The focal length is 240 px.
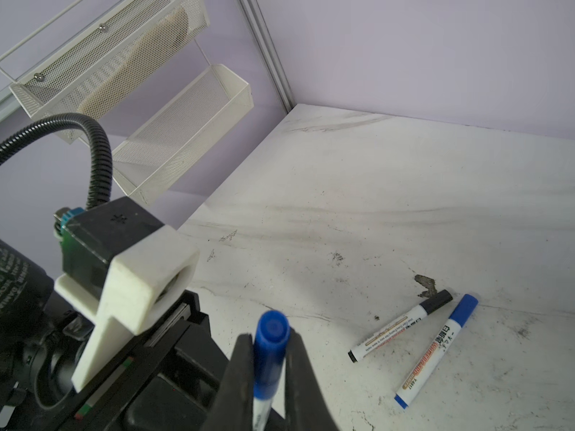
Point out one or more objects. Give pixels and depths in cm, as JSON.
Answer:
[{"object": "black-capped pen", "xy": [400, 327], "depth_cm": 30.4}, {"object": "blue-capped pen", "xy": [436, 350], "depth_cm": 27.9}]

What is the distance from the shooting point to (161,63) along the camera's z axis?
0.411 m

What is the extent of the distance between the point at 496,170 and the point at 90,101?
624 millimetres

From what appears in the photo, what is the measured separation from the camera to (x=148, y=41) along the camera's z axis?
36.8 centimetres

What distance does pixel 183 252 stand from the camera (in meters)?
0.101

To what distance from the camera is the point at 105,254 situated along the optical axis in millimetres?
84

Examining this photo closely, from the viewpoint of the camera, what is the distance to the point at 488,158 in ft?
1.275

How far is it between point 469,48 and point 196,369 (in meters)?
0.488

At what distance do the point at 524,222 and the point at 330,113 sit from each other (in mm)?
436

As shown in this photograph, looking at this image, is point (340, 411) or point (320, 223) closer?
point (340, 411)

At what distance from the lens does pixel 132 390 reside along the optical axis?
11.4cm

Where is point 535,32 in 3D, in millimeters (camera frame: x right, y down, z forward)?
(292, -204, 308)

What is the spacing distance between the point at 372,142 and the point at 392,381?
0.386 m

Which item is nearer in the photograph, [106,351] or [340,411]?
[106,351]

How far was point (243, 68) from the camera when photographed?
0.630 metres

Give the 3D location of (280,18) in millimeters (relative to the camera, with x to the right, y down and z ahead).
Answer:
(-20, -435, 558)

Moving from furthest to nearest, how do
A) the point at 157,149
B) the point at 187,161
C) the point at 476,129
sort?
the point at 157,149
the point at 187,161
the point at 476,129

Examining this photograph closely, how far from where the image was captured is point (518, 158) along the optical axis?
1.217ft
